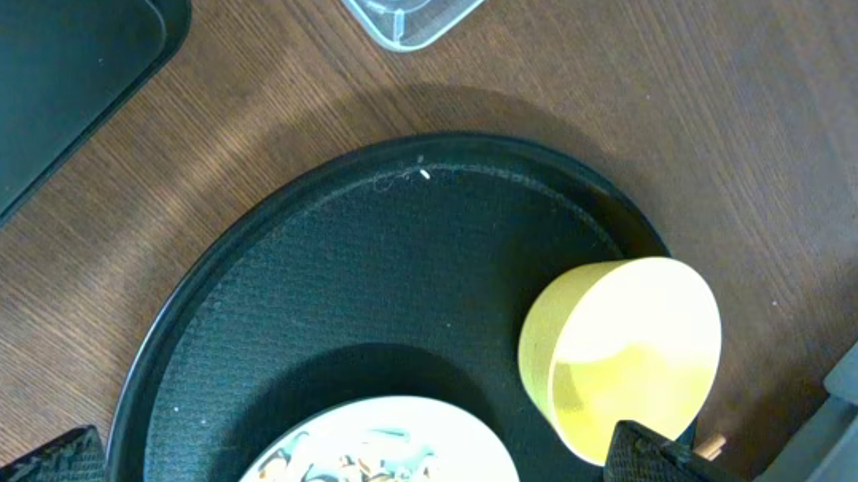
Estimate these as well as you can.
Q: When the yellow bowl seen at (620, 341) is dragged toward the photo's centre, which side of it trails, left or right?
A: Right.
Q: If the robot turned its wrist camera as little as possible so that the yellow bowl seen at (620, 341) just slipped out of view, would it turn right or left?
A: Left.
